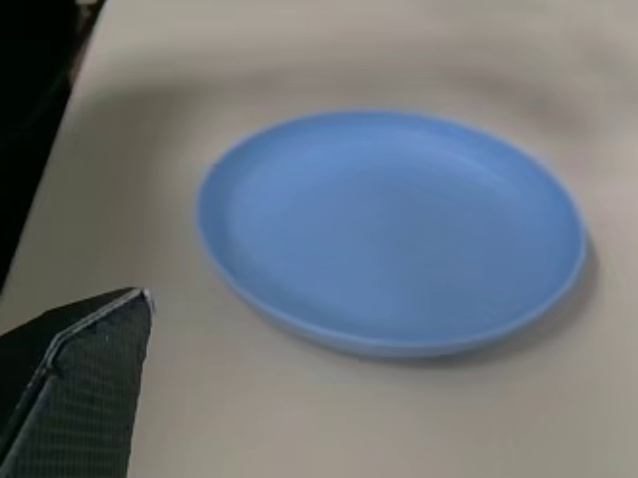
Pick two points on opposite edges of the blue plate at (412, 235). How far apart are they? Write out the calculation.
Actual span ≈ 18.3 cm
Opposite edges: (199, 235), (584, 235)
Span in pixels = 584 − 199 = 385 px
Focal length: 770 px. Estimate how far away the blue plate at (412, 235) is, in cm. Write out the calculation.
Distance = focal length × actual span ÷ span in pixels = 770 × 18.3 ÷ 385 = 36.6 cm
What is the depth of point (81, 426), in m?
0.075
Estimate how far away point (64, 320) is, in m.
0.079
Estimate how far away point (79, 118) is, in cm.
46.7
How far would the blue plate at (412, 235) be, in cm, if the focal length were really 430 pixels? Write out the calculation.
Distance = focal length × actual span ÷ span in pixels = 430 × 18.3 ÷ 385 = 20.4 cm
